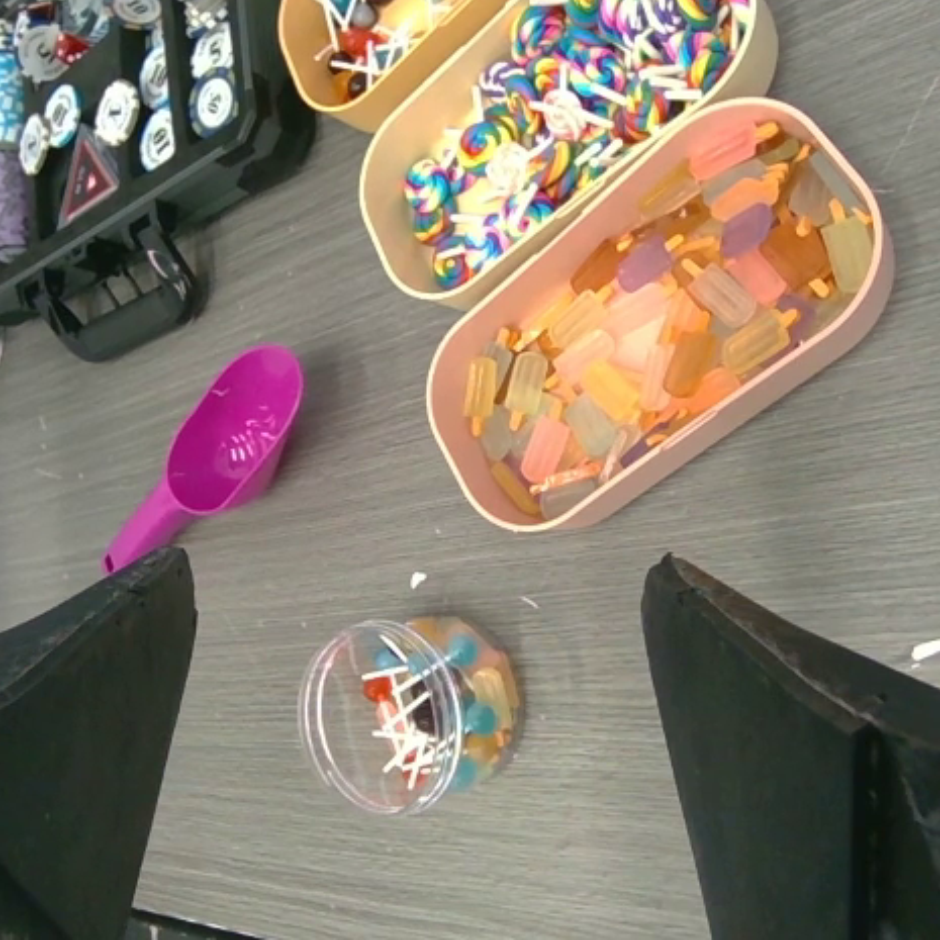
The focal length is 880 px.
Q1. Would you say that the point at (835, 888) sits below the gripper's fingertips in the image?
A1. Yes.

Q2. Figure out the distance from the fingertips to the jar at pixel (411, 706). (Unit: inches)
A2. 10.6in in a straight line.

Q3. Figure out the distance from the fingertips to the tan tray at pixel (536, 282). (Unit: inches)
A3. 10.0in in a straight line.

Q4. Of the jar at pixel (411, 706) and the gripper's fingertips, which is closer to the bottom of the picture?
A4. The jar at pixel (411, 706) is nearer the bottom of the picture than the gripper's fingertips.

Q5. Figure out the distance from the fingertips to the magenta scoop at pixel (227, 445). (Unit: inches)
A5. 14.6in in a straight line.

